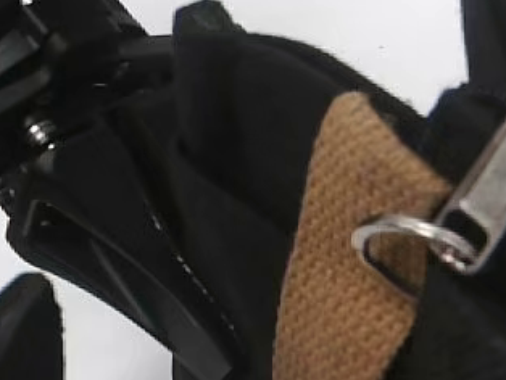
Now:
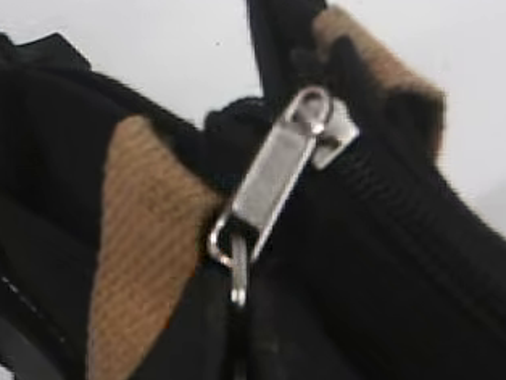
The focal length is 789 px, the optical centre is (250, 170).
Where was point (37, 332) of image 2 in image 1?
[208, 315]
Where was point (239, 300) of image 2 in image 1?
moved
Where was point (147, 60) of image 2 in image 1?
hidden
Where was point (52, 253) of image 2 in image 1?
[237, 233]
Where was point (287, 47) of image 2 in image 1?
out of view
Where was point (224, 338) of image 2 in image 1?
on the gripper
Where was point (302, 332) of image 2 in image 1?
on the gripper
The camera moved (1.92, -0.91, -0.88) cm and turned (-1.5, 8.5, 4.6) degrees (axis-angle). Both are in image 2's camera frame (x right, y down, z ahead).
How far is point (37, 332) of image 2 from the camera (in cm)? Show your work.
Same point in image 1: (208, 315)
Lens distortion: small
Without the rotation = (208, 315) rotated by (1.5, -8.5, -4.6) degrees = (101, 304)
Disparity in x = 101 - 37 = 64 px
Pixels from centre = 101 - 250 = -149 px
Depth = (focal length · move right - pixels from centre · move ahead) / disparity = (789 · 1.92 - (-149) · (-0.88)) / 64 = (1514.88 - 131.12) / 64 = 1383.76 / 64 = 21.6 cm
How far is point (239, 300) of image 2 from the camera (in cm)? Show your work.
Same point in image 1: it moved, so can't triangulate
Estimated depth ≈ 10.7 cm
